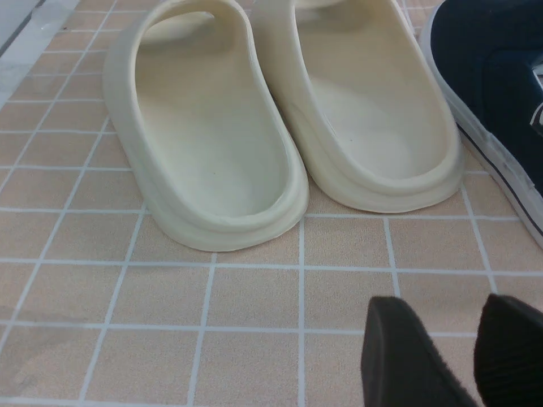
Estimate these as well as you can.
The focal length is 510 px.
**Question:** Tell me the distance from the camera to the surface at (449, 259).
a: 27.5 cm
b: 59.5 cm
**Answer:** a

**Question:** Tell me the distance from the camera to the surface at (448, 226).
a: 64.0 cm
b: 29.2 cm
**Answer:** b

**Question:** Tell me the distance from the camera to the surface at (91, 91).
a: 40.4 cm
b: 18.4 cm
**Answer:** a

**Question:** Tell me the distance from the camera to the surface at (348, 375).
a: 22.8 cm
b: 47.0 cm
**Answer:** a

